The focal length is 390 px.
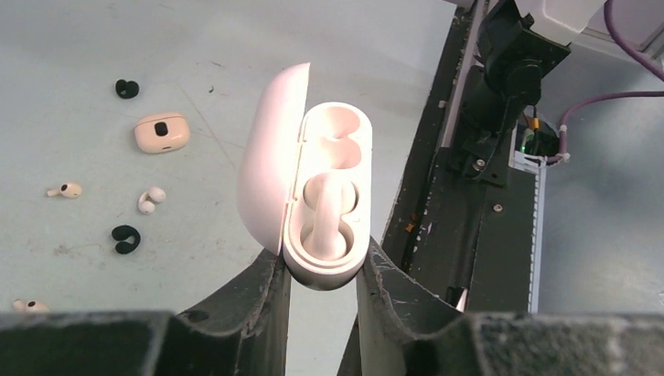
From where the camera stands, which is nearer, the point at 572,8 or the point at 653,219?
the point at 572,8

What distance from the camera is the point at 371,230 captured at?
40.0 cm

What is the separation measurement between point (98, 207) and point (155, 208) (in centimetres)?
5.3

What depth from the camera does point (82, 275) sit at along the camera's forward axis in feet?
1.114

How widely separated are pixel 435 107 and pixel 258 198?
46.5cm

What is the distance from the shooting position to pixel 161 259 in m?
0.357

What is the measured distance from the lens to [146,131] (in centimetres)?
40.6

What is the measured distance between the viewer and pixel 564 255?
0.410 m

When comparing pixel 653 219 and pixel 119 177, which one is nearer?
pixel 119 177

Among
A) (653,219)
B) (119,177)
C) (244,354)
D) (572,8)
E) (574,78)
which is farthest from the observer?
(574,78)

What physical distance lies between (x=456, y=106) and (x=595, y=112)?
21.1 centimetres

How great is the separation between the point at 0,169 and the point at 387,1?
0.564 meters

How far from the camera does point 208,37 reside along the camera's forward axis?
53.3 centimetres

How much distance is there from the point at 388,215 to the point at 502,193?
139mm

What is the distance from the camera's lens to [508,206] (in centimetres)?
43.5

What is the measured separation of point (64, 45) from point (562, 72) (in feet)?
2.260

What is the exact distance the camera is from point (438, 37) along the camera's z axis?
0.605 meters

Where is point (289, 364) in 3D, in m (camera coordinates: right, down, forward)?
(-0.035, 0.146, 0.321)

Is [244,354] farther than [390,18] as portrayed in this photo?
No

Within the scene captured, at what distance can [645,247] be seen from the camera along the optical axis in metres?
0.429

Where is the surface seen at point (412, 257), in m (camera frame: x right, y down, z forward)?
(0.079, 0.069, 0.388)

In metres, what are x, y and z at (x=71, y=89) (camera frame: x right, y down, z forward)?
(-0.301, -0.114, 0.453)

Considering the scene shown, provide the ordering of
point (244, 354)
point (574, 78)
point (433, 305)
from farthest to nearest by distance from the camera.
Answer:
point (574, 78), point (433, 305), point (244, 354)
